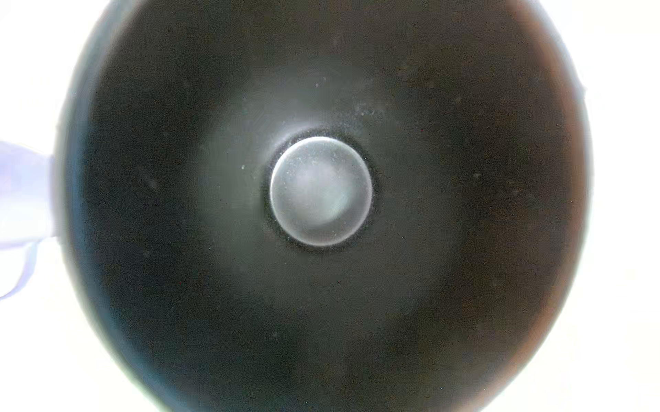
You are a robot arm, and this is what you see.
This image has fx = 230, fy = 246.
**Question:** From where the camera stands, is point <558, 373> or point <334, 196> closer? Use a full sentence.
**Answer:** Between point <558, 373> and point <334, 196>, the one closer to the camera is point <334, 196>.

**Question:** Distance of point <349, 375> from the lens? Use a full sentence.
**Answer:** Seen from the camera, point <349, 375> lies at a depth of 8.2 cm.

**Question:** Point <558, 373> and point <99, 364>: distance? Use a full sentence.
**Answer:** Taking depth into account, point <558, 373> and point <99, 364> are 34.6 cm apart.

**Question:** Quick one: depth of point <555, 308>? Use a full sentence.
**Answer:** From the lens, point <555, 308> is about 6.6 cm away.

